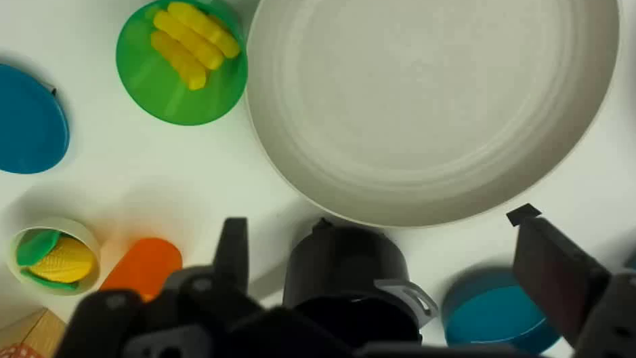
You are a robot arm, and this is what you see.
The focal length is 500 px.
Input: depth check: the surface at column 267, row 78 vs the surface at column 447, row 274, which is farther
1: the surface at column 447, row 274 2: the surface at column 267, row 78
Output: 1
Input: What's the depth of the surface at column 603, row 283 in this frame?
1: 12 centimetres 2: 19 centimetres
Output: 1
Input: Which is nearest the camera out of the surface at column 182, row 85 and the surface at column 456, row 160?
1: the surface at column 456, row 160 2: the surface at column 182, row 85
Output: 2
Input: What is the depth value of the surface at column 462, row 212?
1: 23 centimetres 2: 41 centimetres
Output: 2
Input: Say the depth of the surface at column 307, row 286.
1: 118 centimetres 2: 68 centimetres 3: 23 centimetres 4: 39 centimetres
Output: 4
